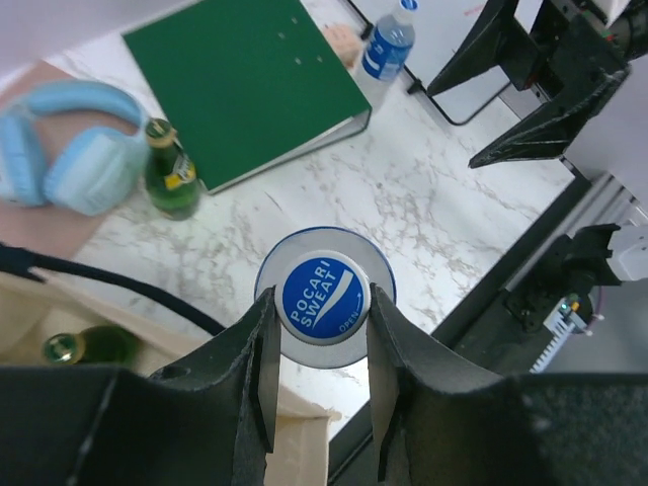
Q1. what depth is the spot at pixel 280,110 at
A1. 0.611 m

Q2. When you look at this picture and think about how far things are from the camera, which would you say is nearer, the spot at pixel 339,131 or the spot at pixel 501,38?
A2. the spot at pixel 501,38

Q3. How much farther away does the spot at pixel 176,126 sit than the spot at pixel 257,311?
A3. 0.484 m

